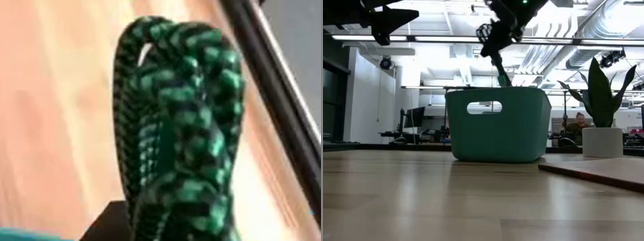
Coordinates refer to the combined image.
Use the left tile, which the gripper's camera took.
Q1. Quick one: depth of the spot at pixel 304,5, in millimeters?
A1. I'd estimate 1970 mm.

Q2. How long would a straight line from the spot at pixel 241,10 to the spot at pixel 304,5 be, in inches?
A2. About 62.3 in, straight-line.

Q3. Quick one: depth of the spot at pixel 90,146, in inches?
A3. Looks like 14.7 in.

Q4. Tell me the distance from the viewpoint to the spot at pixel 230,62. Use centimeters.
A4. Somewhere near 8.2 cm.

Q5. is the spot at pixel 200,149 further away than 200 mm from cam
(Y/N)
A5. N

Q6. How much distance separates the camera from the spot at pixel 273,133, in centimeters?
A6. 44.7 cm from the camera.

